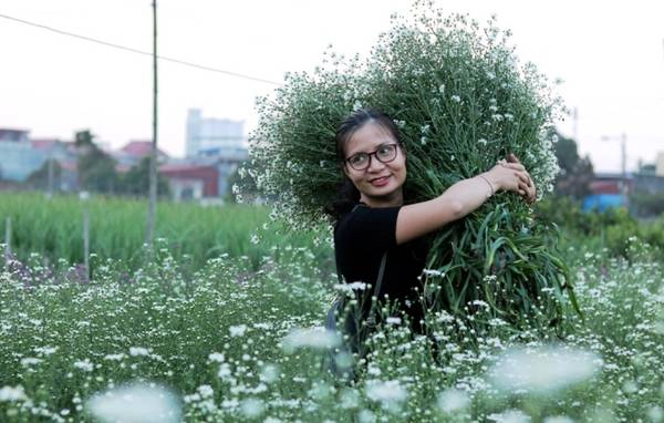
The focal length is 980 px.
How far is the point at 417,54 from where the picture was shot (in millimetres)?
4035

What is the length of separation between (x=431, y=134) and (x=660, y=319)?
159cm

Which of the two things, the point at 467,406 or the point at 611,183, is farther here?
the point at 611,183

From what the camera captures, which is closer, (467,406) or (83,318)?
(467,406)

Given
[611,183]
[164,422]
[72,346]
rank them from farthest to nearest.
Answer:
1. [611,183]
2. [72,346]
3. [164,422]

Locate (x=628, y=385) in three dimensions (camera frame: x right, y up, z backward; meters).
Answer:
(0.87, -0.51, -2.87)

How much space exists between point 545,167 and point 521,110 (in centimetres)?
29

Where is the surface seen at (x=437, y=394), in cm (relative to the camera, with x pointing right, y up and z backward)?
(30, -51, -272)

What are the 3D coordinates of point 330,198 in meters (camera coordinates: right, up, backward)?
(-0.01, 0.05, -4.12)

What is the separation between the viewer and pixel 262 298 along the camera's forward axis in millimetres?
5020

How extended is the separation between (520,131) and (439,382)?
130 centimetres

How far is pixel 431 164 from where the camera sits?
3.78 meters

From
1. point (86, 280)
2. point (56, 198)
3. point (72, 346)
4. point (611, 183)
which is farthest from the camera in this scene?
point (611, 183)

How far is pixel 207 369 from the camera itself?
3.52 metres

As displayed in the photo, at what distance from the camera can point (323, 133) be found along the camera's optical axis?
402 centimetres

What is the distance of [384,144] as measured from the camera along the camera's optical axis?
3.47 metres

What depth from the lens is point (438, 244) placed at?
3570 millimetres

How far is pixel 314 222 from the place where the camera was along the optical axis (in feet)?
14.3

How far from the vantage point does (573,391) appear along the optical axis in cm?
282

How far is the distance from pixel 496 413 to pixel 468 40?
1798mm

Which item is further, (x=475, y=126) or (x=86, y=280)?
(x=86, y=280)

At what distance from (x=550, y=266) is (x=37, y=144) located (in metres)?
72.5

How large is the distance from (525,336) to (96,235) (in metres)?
7.72
